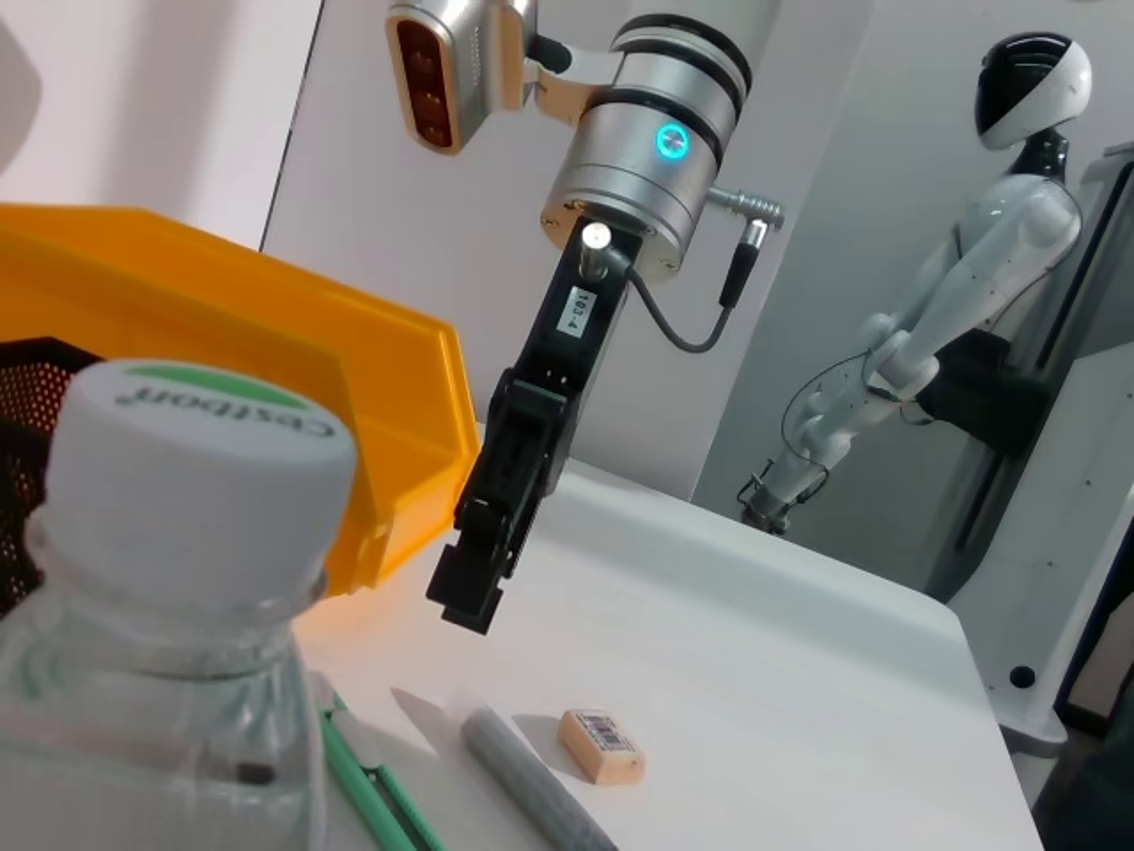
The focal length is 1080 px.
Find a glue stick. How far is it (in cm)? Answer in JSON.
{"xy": [534, 800], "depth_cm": 37.5}
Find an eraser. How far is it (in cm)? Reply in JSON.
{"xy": [601, 747], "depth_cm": 41.4}
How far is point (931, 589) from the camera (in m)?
2.08
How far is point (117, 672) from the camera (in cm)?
11.7
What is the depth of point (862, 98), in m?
2.22
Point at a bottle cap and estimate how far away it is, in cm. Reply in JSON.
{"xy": [201, 461], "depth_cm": 10.9}
